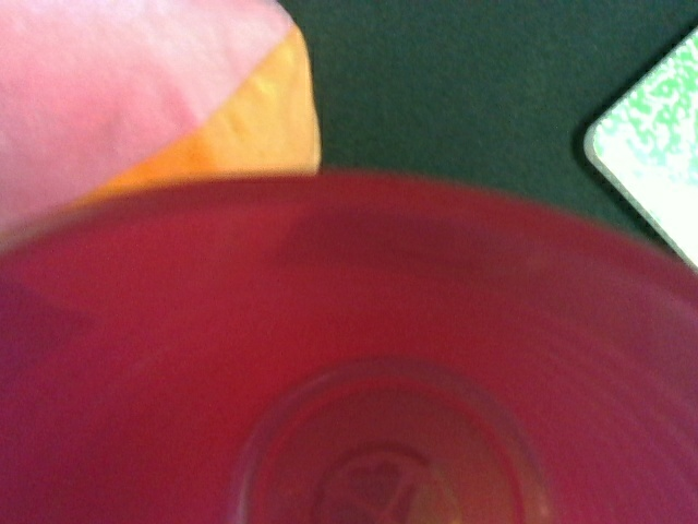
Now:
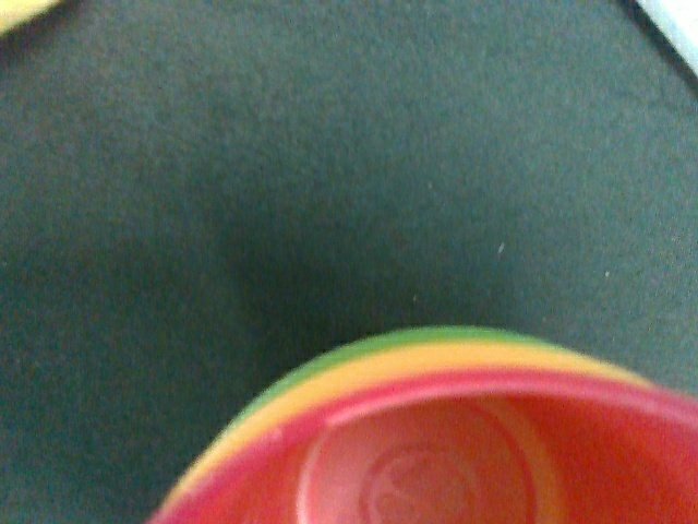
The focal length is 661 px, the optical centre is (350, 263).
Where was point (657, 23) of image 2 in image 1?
[638, 210]
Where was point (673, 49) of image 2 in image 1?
[650, 226]
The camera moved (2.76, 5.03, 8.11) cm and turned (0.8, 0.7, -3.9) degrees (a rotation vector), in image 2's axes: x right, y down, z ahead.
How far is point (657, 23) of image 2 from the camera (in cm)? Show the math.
Same point in image 1: (638, 210)
Lens distortion: small
With the camera's turn undone = (638, 210) rotated by (-0.8, -0.7, 3.9) degrees = (631, 239)
Disparity in y = 239 − 23 = 216 px
Pixels from centre = 239 − 263 = -24 px
Depth = (focal length × move down − pixels from centre × move ahead) / disparity = (661 × 5.03 − (-24) × 8.11) / 216 = (3324.83 − (-194.64)) / 216 = 3519.47 / 216 = 16.3 cm
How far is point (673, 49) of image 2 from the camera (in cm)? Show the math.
Same point in image 1: (650, 226)
Lens distortion: small
With the camera's turn undone = (650, 226) rotated by (-0.8, -0.7, 3.9) degrees = (642, 256)
Disparity in y = 256 − 49 = 207 px
Pixels from centre = 256 − 263 = -7 px
Depth = (focal length × move down − pixels from centre × move ahead) / disparity = (661 × 5.03 − (-7) × 8.11) / 207 = (3324.83 − (-56.77)) / 207 = 3381.6 / 207 = 16.3 cm
